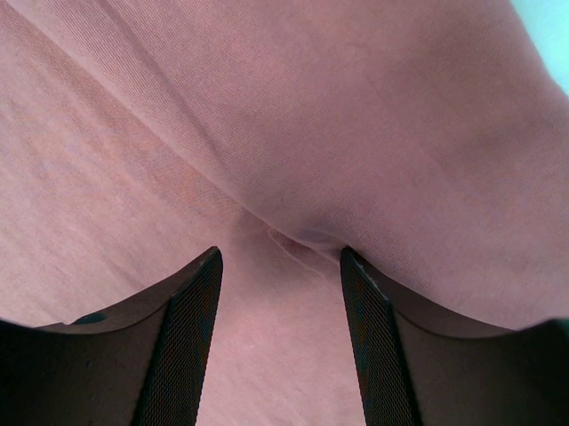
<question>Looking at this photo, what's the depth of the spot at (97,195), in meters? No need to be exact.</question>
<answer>0.16 m</answer>
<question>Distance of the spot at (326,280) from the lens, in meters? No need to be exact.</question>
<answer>0.16 m</answer>
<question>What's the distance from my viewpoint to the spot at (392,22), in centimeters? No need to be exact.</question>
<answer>12 cm</answer>
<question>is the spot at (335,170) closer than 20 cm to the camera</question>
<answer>yes</answer>
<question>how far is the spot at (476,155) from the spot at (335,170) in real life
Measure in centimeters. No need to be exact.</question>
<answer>5 cm</answer>
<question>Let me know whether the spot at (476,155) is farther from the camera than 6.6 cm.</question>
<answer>yes</answer>
